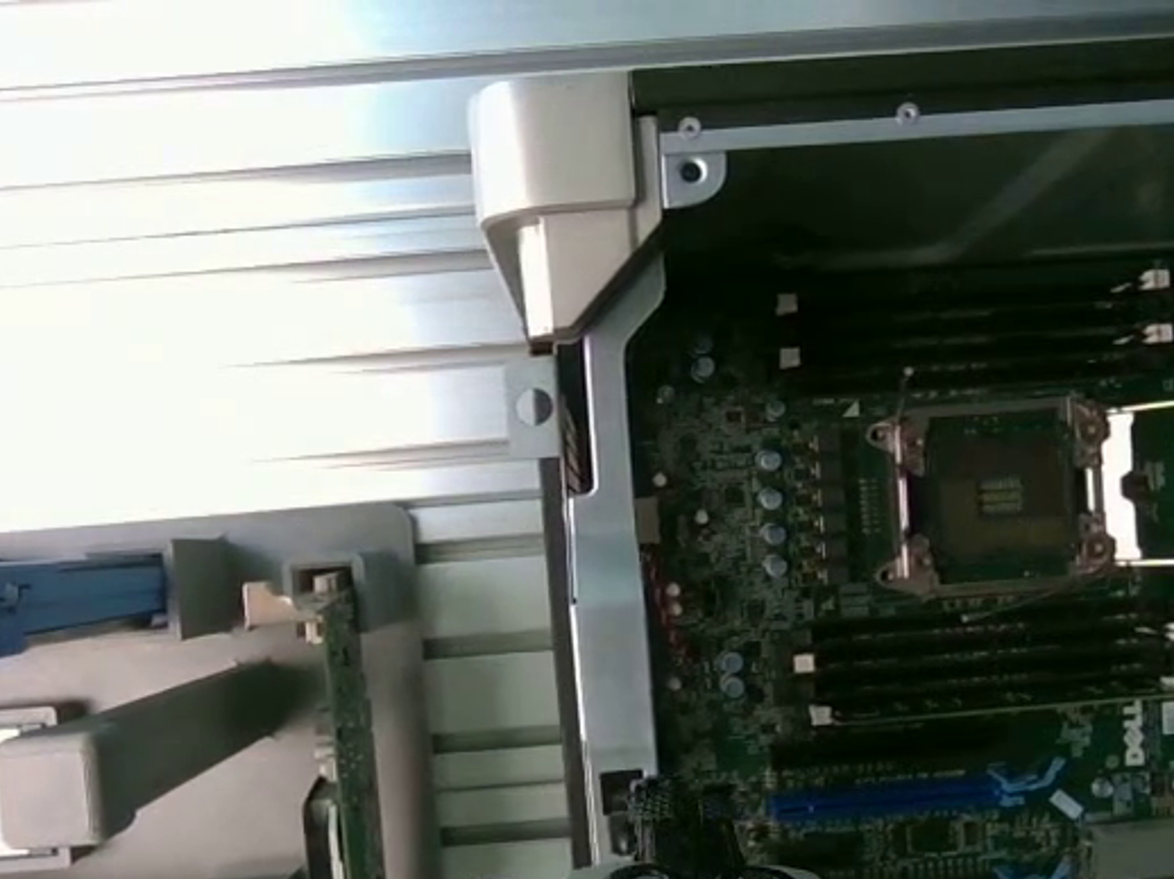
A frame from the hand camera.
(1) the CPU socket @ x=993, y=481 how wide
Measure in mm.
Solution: approximately 81 mm
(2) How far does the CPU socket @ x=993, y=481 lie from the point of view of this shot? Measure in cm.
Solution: approximately 35 cm
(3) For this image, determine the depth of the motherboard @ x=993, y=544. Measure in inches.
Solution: approximately 14 in
